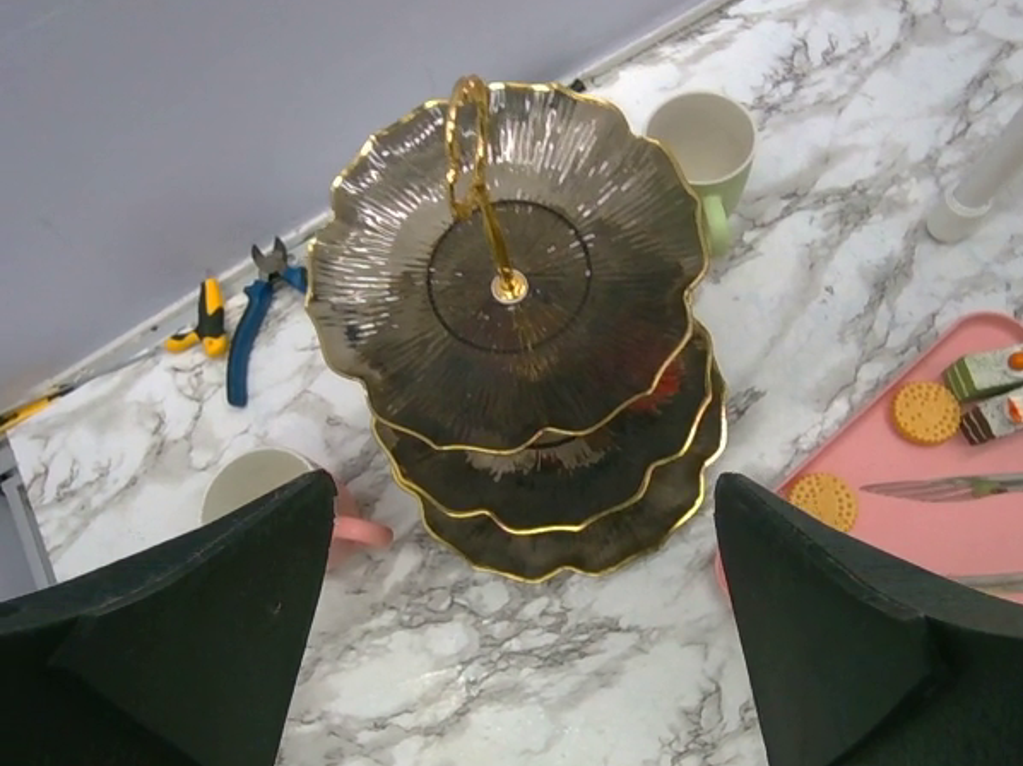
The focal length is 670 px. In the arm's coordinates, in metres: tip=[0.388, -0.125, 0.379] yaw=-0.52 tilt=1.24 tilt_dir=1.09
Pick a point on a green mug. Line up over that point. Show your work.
Green mug: pixel (705, 129)
Going straight down, the gripper lands at: (591, 608)
Error right in the image ≈ 0.097 m
Error up in the image ≈ 0.340 m
Image right, in the arm's axes = (cos(yaw), sin(yaw)) = (cos(-0.52), sin(-0.52)) = (0.868, -0.497)
Image up, in the arm's axes = (-sin(yaw), cos(yaw)) = (0.497, 0.868)
Move = error right · image right + error up · image up = 0.097 · (0.868, -0.497) + 0.340 · (0.497, 0.868) = (0.253, 0.247) m
Goal = tip + move = (0.388, -0.125) + (0.253, 0.247) = (0.641, 0.122) m
Length of the move = √(0.253² + 0.247²) = 0.354 m
Already lined up (within 0.02 m)? 0.354 ≥ 0.02, so no
